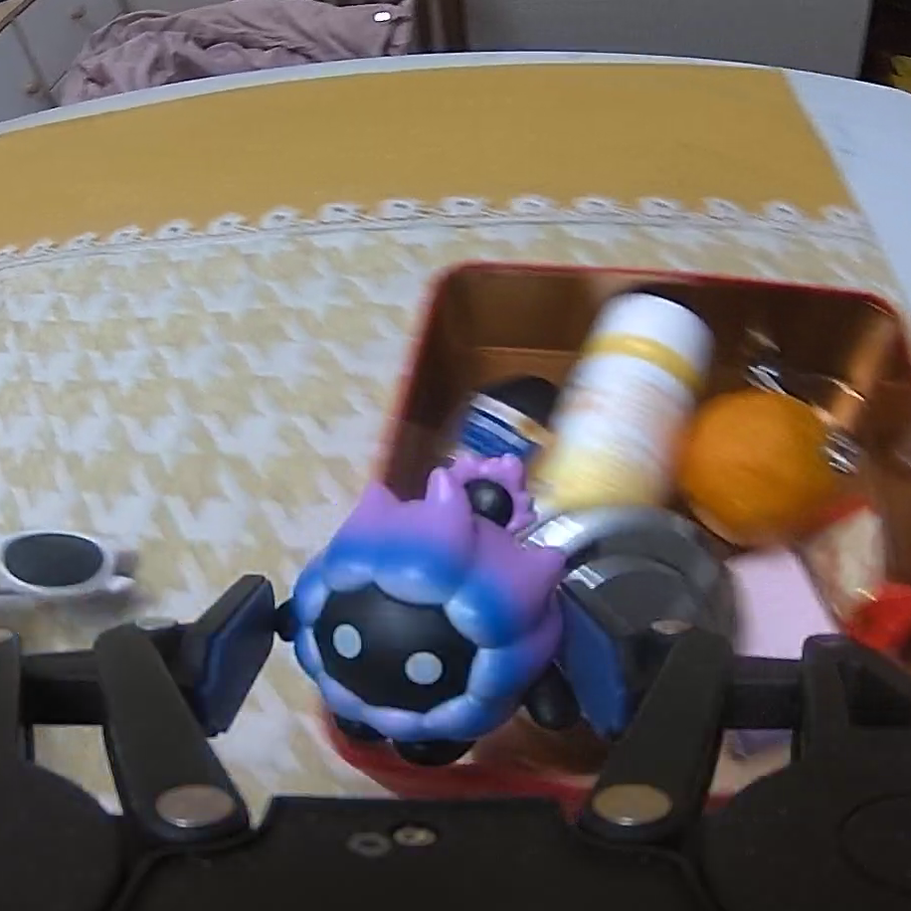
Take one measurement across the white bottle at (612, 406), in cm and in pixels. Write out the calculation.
Actual span ≈ 4.4 cm
Opposite edges: (563, 391), (682, 428)
Span in the image = √((682 − 563)² + (428 − 391)²) = 125 px
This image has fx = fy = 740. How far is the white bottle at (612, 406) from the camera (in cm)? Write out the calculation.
Distance = focal length × actual span / span in the image = 740 × 4.4 / 125 = 26.0 cm
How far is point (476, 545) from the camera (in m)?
0.122
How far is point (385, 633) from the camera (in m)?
0.116
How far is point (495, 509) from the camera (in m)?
0.137
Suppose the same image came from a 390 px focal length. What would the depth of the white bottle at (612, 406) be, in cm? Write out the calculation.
Distance = focal length × actual span / span in the image = 390 × 4.4 / 125 = 13.7 cm
